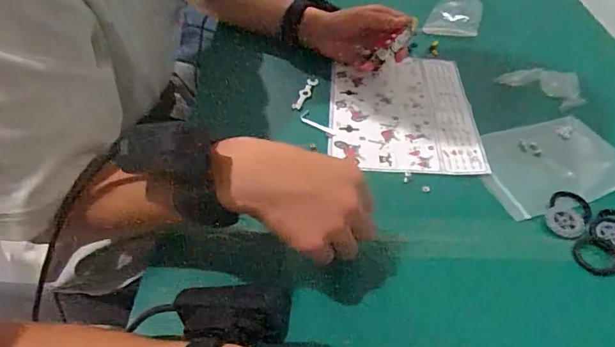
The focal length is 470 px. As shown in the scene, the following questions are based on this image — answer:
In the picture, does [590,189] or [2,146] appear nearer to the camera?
[2,146]

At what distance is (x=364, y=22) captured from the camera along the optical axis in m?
0.581

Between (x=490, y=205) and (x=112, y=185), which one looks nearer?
(x=112, y=185)

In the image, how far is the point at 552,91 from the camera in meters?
0.597

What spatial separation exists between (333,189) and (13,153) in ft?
0.716

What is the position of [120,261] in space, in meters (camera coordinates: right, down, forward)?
(-0.214, 0.101, 0.541)

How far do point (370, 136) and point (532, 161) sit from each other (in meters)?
0.176

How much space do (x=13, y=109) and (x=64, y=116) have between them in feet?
0.101

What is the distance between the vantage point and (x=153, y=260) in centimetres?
54.6

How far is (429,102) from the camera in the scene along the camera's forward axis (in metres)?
0.568

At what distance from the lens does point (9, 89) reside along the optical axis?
0.993ft

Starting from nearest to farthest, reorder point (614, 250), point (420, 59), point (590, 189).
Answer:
1. point (614, 250)
2. point (590, 189)
3. point (420, 59)

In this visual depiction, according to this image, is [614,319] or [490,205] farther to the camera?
[490,205]

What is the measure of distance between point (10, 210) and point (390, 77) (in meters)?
0.438

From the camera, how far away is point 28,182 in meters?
0.327

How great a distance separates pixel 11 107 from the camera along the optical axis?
0.307 meters

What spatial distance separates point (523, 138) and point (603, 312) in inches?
8.52

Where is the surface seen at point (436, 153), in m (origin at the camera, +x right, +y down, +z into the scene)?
(0.139, -0.021, 0.508)

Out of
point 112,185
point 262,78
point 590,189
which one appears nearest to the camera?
point 112,185

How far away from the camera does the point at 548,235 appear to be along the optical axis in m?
0.437

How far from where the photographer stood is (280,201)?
1.065 ft

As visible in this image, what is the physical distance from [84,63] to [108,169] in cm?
7.8

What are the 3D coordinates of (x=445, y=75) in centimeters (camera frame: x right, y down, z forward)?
(17.9, -12.7, 60.9)
